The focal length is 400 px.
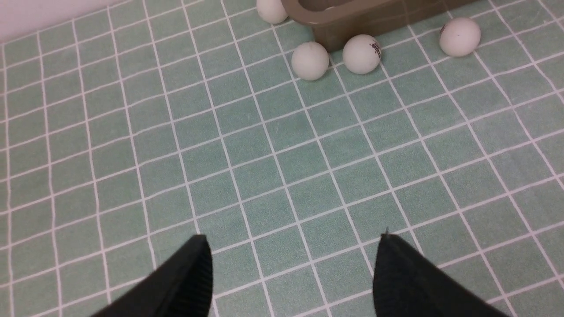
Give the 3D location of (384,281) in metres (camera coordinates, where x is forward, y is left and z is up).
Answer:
(0.108, -0.027, -0.032)

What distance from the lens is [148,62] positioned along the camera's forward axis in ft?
1.558

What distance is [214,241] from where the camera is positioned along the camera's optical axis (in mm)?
379

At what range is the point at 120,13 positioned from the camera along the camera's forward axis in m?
0.512

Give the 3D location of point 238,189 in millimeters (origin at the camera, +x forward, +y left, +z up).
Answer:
(396, 46, -26)

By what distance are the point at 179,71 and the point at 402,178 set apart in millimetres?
277

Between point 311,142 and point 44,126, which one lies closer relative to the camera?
point 311,142

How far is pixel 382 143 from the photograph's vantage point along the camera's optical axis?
1.302ft

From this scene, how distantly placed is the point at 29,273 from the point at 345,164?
0.326 metres

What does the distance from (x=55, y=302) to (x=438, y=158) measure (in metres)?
0.387

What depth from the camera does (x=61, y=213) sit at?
0.410 meters

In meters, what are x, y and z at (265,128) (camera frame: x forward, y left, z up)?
(0.421, 0.020, 0.038)

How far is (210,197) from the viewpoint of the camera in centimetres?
39.7

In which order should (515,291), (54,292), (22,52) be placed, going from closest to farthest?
(515,291) < (54,292) < (22,52)

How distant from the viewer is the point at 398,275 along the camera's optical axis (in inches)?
3.86

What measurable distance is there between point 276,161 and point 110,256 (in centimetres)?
18.5

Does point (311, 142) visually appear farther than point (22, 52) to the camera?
No

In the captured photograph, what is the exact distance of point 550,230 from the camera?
0.346m

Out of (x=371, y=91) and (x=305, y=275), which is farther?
(x=371, y=91)

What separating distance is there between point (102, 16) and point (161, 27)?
3.38 inches

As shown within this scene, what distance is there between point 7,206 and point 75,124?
4.31 inches

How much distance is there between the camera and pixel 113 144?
43.5cm

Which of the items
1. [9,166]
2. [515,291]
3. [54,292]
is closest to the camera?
[515,291]
